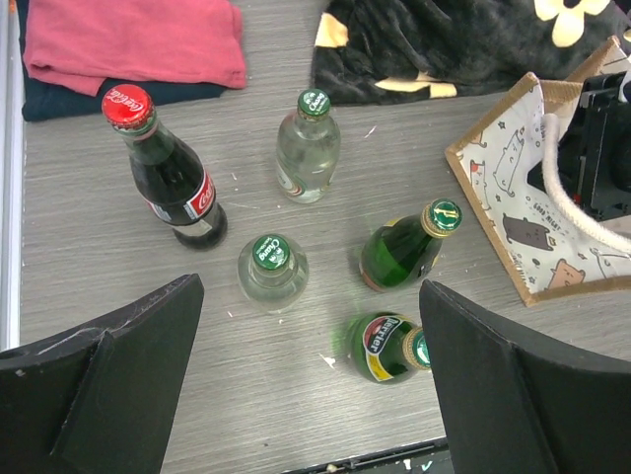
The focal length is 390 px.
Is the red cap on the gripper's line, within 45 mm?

No.

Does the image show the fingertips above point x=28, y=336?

Yes.

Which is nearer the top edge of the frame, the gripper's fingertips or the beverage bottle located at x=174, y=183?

The beverage bottle located at x=174, y=183.

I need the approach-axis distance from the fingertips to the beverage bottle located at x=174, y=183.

133 mm.

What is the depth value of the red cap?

219 mm.

